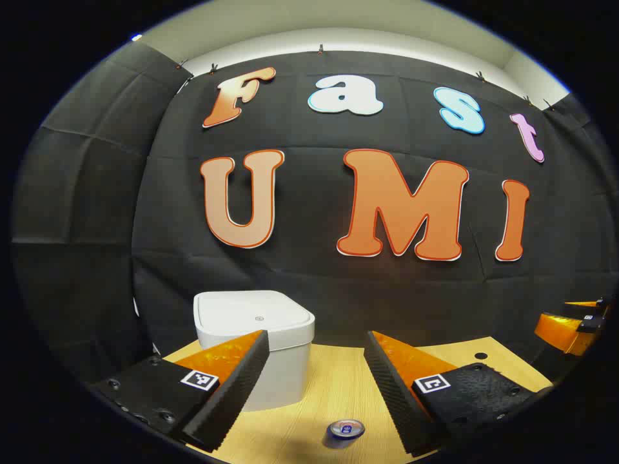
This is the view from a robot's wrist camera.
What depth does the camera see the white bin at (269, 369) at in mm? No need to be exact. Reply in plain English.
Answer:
Looking through the camera, the white bin at (269, 369) is about 298 millimeters away.
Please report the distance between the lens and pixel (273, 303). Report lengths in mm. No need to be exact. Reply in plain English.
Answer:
In this image, the depth of pixel (273, 303) is roughly 420 millimeters.
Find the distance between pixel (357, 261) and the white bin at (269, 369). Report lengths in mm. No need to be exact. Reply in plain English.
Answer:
The real-world distance between pixel (357, 261) and the white bin at (269, 369) is approximately 382 millimeters.
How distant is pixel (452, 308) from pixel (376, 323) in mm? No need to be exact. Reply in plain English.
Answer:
The straight-line distance between pixel (376, 323) and pixel (452, 308) is 275 millimeters.
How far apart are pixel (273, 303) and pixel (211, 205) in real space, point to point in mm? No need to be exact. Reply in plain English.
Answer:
In the real scene, pixel (273, 303) and pixel (211, 205) are separated by 422 millimeters, point to point.
